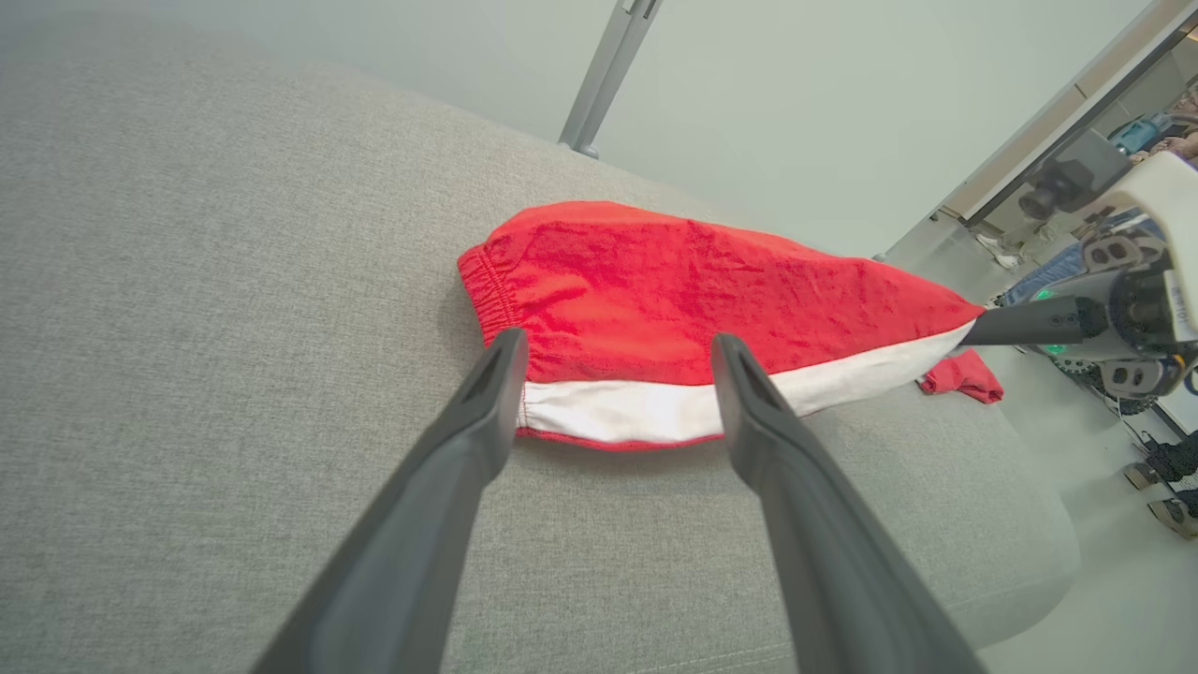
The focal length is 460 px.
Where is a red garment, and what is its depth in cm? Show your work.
Location: (621, 282)
Endpoints: (692, 441), (730, 229)
Size in the image = √((730 - 692)² + (441 - 229)²) = 215 px
True size ≈ 12.9 cm
Distance from the camera = focal length · true size / size in the image = 460 · 12.9 / 215 = 27.6 cm
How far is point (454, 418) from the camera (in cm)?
8.0
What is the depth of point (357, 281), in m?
0.250
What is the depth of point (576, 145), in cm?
78.3
